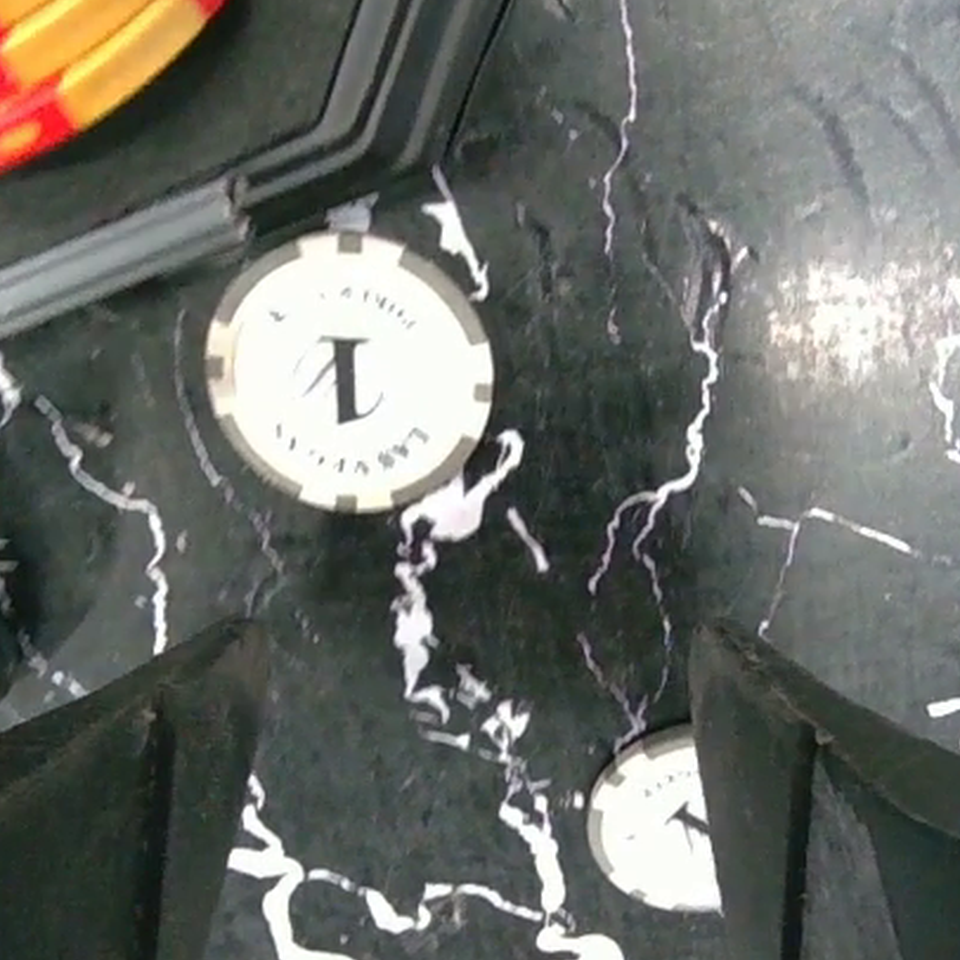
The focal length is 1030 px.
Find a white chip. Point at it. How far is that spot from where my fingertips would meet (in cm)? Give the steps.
Where the fingertips would meet: pixel (470, 642), depth ≈ 14.9 cm
White chip: pixel (351, 362), depth ≈ 14.1 cm
Ahead = object depth - fingertip depth = 14.1 - 14.9 = -0.8 cm
Right of the fingertips ≈ -1.6 cm
Down from the fingertips ≈ -3.9 cm
Distance = √(ahead² + right² + down²) = √((-0.8)² + (-1.6)² + (-3.9)²) = 4.3 cm
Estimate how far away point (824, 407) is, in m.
0.145
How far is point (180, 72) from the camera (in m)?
0.082
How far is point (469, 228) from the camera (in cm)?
13.6
